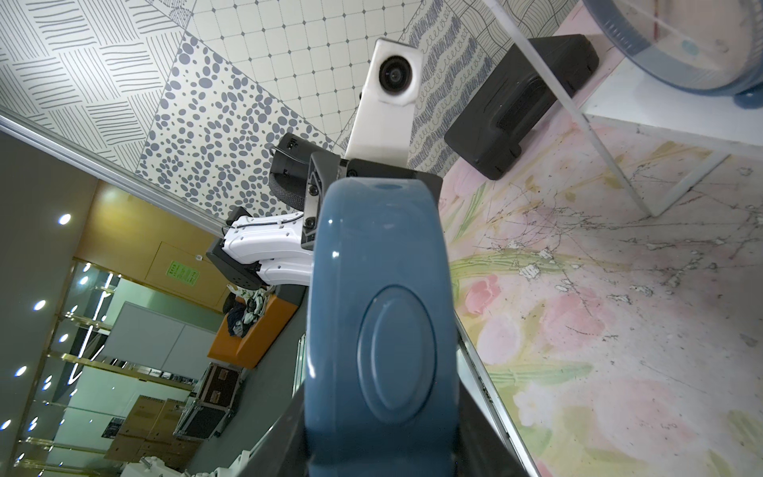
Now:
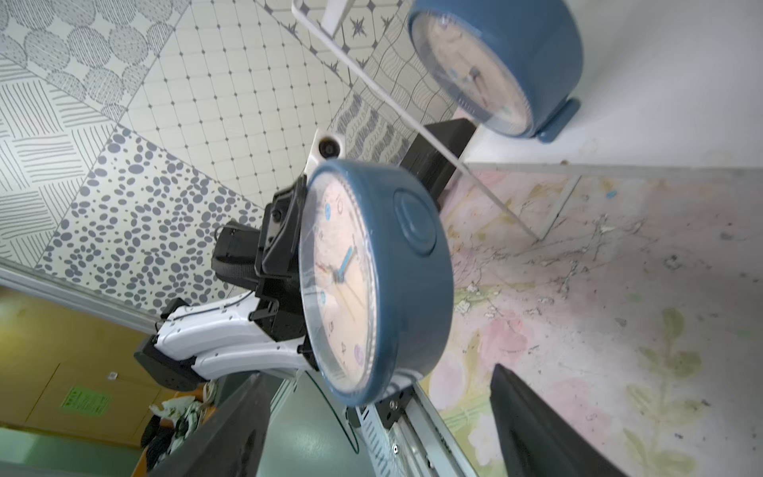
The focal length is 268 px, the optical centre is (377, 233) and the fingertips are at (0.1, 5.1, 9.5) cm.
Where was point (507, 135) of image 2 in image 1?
[677, 87]
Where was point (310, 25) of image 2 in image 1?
out of view
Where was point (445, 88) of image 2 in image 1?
[588, 2]
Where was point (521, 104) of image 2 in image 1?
[736, 45]
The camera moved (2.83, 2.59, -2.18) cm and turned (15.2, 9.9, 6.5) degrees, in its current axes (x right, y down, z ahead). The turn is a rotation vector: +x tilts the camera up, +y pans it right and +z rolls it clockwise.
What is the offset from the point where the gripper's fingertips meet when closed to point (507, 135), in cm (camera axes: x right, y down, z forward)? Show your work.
Same point in image 1: (677, 87)
Lens distortion: small
Corrected for the turn = (677, 87) rotated by (-15.2, -9.9, -6.5) degrees = (557, 160)
Disparity in x = 557 - 507 = 50 px
Pixels from centre = 557 - 377 = 180 px
Depth = (focal length * move right - pixels from centre * move ahead) / disparity = (268 * 2.83 - 180 * (-2.18)) / 50 = (758.44 - (-392.4)) / 50 = 1150.84 / 50 = 23.0 cm
Right of the camera ≈ 11.2 cm
Down from the camera ≈ -7.8 cm
From the fingertips = (right, down, depth) - fingertips = (11.2, -7.8, 23.0) - (0.1, 5.1, 9.5) = (11.1, -12.9, 13.5) cm
If I closed now, would that point be between the fingertips? no
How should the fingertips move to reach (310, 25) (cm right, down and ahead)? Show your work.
Same point in image 1: out of view, so can't triangulate
Depth ≈ 21.0 cm
Right of the camera ≈ -5.3 cm
Down from the camera ≈ -15.3 cm
From the fingertips = (right, down, depth) - fingertips = (-5.3, -15.3, 21.0) - (0.1, 5.1, 9.5) = (-5.4, -20.4, 11.5) cm
If I closed now, would that point be between the fingertips? no
